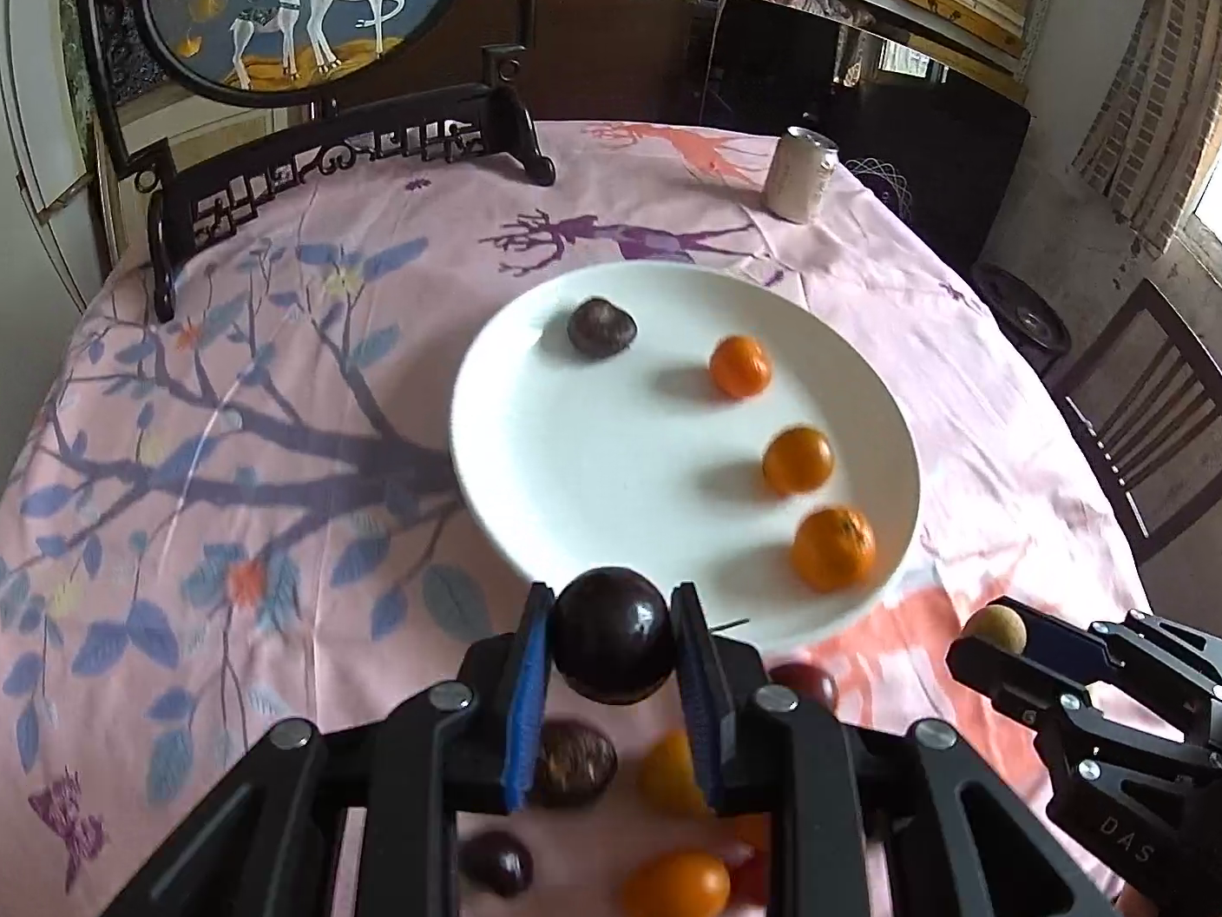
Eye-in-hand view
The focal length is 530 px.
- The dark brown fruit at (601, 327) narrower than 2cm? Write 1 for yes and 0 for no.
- 0
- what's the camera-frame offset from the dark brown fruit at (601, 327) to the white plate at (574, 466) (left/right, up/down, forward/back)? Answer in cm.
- 1.3cm to the left; 8.0cm down; 3.3cm back.
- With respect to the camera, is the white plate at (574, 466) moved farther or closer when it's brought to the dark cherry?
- Closer.
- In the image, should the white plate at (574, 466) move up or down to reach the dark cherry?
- Down.
